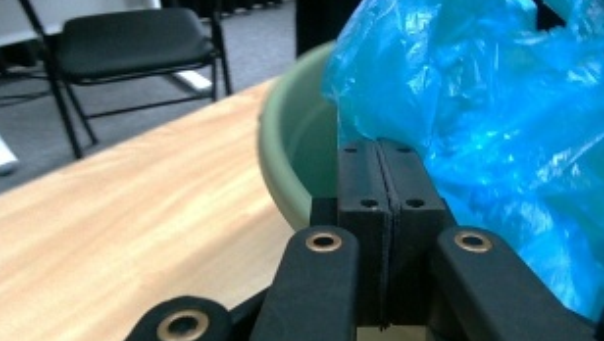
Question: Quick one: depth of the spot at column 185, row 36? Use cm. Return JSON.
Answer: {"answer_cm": 118.0}

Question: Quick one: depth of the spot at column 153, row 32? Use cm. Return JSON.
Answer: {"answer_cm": 119.1}

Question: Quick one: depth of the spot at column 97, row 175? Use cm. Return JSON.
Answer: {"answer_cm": 45.7}

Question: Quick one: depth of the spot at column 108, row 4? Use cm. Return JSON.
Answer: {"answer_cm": 175.3}

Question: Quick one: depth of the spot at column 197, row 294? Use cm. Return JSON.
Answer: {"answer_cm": 34.4}

